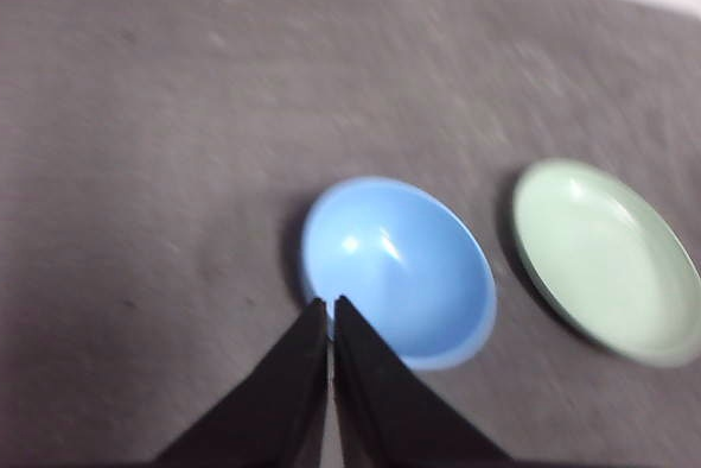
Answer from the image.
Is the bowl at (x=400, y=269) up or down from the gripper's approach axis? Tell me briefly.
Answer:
It's down in the gripper's frame.
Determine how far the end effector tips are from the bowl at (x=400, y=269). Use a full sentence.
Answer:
The straight-line distance between the gripper tips and the bowl at (x=400, y=269) is 28.8 centimeters.
